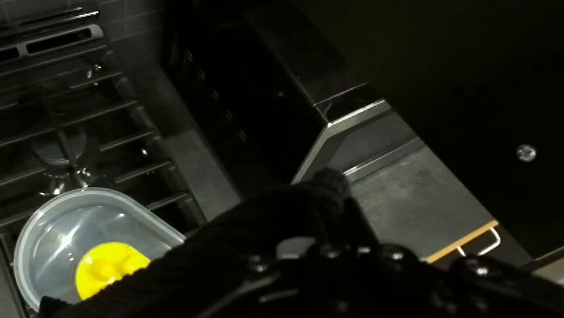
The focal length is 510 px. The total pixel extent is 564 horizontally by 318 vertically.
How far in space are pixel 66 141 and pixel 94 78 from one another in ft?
0.41

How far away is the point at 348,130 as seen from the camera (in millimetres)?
633

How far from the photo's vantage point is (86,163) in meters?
0.73

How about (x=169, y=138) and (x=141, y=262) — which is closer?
(x=141, y=262)

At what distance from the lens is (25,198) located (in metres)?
0.68

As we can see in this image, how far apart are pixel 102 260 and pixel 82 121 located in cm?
24.1

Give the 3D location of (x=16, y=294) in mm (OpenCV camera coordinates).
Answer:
(-326, 166, 596)

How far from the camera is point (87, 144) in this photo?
75.1cm

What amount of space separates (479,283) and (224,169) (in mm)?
755

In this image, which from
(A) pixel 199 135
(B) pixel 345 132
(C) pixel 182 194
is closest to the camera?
(B) pixel 345 132

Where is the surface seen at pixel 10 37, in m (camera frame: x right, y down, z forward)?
(-0.435, -0.194, 0.791)

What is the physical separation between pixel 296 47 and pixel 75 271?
394 millimetres

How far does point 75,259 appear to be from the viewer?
63.3 centimetres

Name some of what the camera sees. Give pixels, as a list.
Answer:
- clear tub [66, 221]

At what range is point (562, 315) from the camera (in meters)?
0.11

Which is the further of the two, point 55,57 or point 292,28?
point 55,57

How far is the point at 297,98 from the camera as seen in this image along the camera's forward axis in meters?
0.60

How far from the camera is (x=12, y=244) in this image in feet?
2.09
